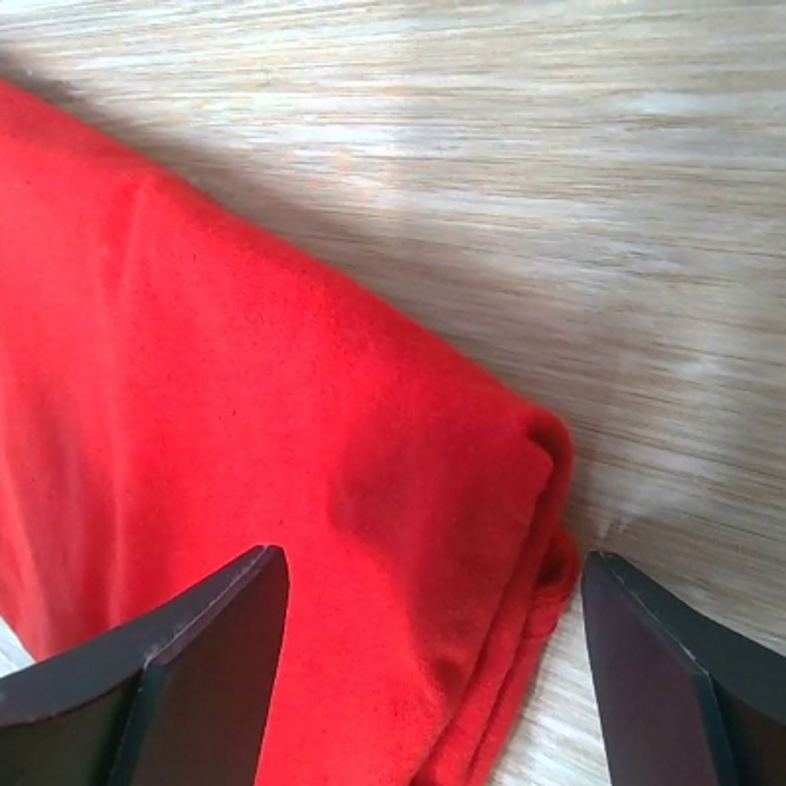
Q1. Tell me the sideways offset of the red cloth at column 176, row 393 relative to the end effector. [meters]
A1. Roughly 0.063 m to the left.

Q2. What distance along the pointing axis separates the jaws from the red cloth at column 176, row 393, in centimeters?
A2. It's 5.2 cm.

